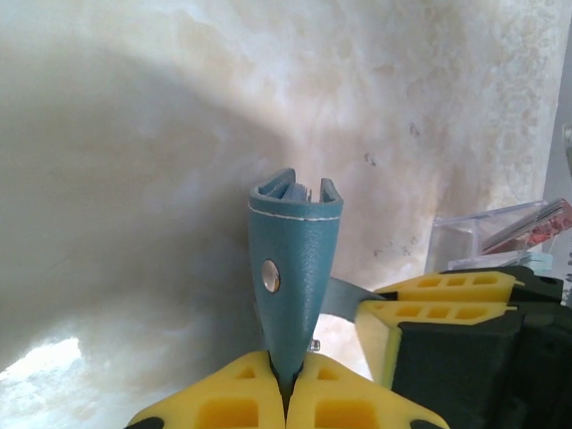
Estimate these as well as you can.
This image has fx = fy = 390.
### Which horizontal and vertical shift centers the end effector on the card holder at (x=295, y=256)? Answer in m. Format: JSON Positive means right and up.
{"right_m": 0.002, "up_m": 0.033}

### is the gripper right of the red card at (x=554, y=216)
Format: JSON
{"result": false}

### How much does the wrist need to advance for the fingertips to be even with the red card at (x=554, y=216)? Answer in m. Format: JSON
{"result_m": 0.151}

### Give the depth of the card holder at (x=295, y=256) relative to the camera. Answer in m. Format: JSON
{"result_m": 0.080}

